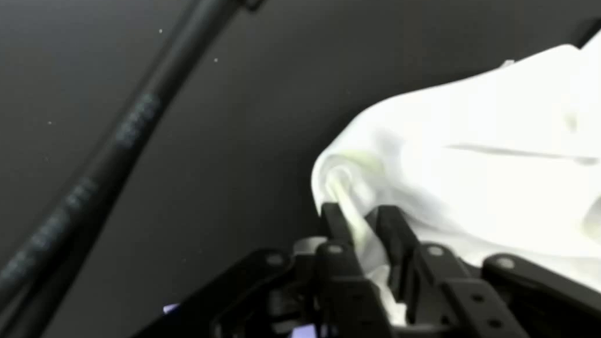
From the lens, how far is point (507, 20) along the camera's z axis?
164mm

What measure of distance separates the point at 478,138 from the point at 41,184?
17.9cm

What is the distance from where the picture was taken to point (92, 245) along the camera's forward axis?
0.188 m

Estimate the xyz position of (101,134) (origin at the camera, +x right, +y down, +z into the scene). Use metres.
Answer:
(-0.082, -0.014, 0.172)

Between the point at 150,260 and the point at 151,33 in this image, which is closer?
the point at 151,33

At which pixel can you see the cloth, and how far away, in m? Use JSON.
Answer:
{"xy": [492, 147], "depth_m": 0.164}

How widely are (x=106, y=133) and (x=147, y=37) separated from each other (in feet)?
0.139

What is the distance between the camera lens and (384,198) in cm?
16.5

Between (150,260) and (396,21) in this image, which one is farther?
(150,260)

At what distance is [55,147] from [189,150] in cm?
5.5

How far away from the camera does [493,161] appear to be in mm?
166

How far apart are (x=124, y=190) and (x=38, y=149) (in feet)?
0.125

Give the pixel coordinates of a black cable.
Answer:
[86, 193]

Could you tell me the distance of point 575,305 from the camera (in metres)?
0.104

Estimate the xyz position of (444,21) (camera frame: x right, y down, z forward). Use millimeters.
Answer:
(54, -55, 163)

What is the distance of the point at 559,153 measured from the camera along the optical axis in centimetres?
16.8

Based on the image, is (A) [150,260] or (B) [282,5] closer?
(B) [282,5]

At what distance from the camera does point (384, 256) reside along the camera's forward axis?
0.155m

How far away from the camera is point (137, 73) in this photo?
0.165 metres
